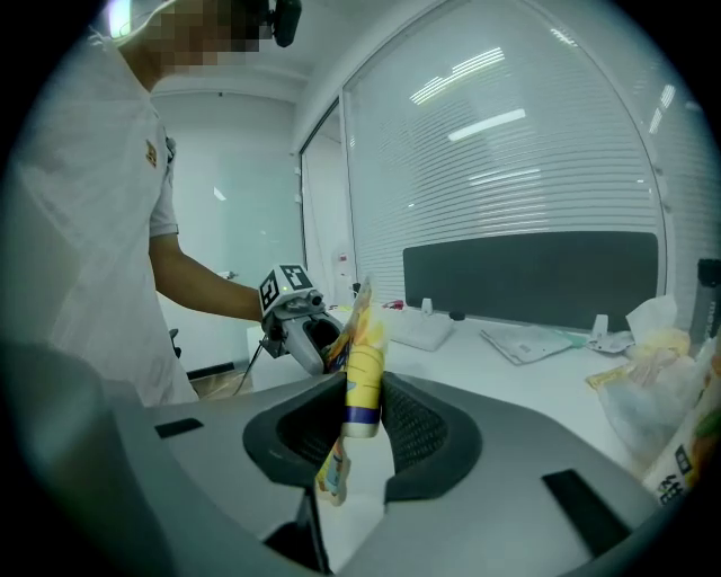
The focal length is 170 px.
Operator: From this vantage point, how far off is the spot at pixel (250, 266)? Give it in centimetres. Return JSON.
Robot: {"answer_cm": 143.3}
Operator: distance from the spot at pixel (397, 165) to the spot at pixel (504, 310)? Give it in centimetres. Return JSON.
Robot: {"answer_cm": 71.6}
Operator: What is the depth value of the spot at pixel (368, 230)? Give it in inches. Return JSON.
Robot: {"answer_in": 34.1}
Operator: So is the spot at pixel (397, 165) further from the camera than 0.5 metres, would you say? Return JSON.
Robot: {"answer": true}
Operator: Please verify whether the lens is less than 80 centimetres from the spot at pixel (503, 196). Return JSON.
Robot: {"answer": true}
